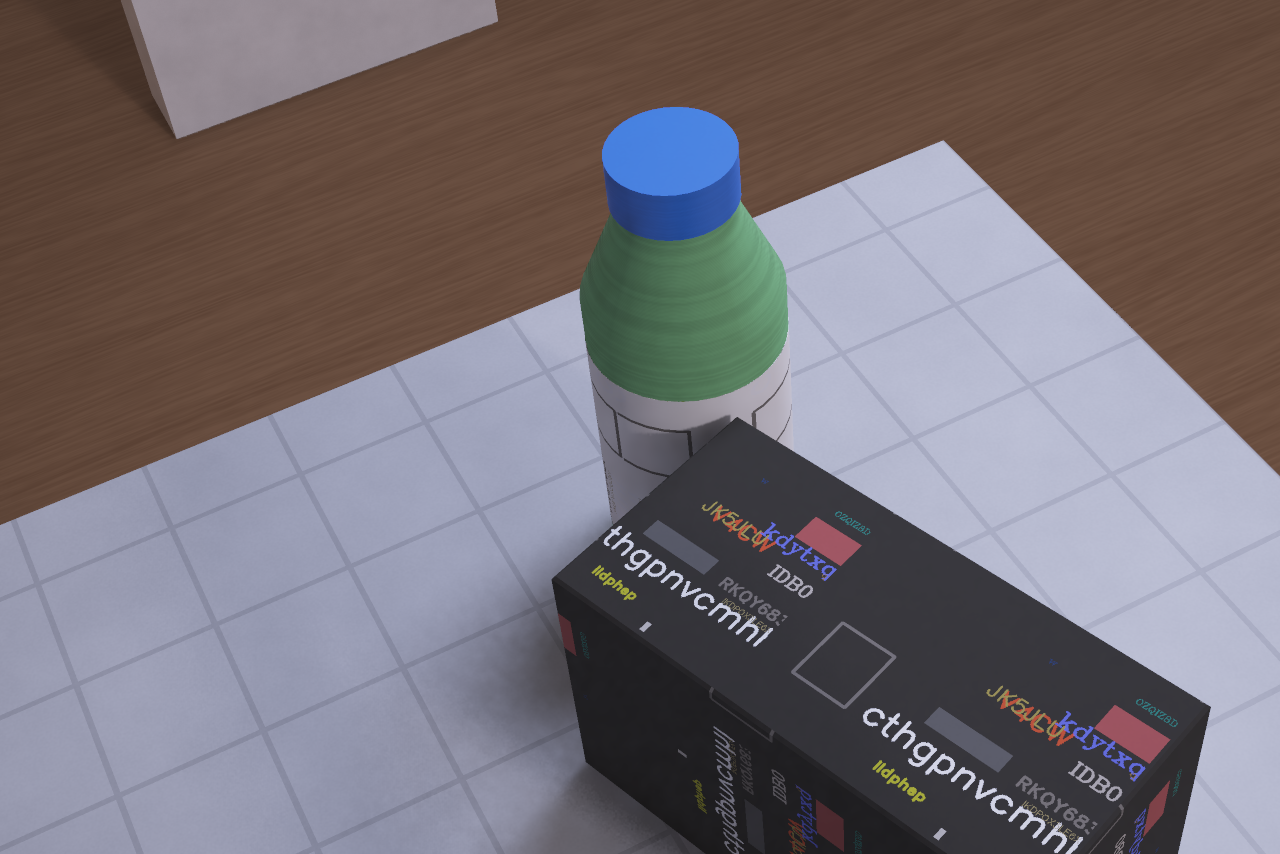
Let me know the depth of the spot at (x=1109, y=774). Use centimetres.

Approx. 39.2 cm.

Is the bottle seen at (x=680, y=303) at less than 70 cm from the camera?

Yes.

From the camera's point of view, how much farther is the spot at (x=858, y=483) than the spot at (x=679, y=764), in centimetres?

Approx. 9.6 cm.

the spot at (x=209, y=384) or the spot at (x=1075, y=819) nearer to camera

The spot at (x=1075, y=819).

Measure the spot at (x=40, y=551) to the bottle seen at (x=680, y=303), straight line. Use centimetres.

Approx. 21.5 cm.

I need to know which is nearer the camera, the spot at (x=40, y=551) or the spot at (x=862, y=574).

The spot at (x=862, y=574).

